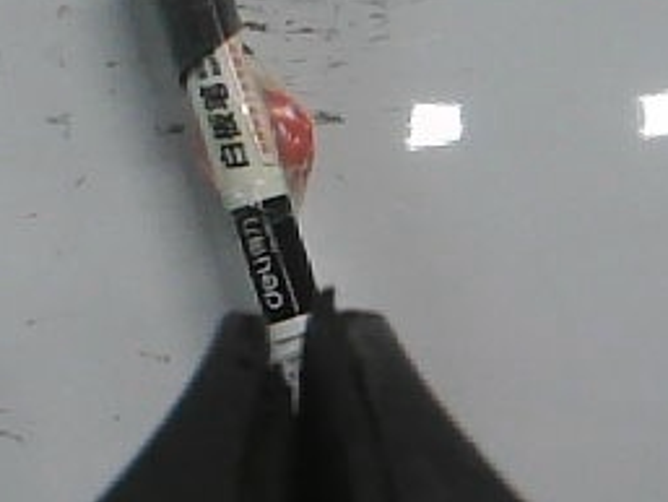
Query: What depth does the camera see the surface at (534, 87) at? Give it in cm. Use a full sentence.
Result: The distance from the camera to the surface at (534, 87) is 32.7 cm.
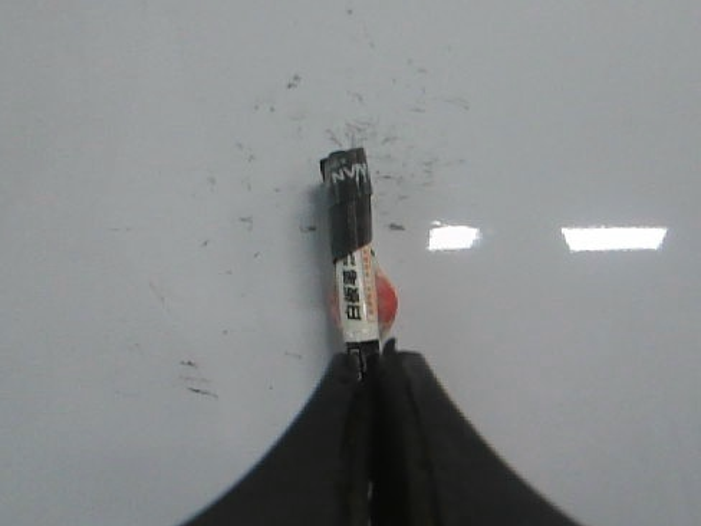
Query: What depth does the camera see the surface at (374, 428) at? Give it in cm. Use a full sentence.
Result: The distance from the camera to the surface at (374, 428) is 11.0 cm.
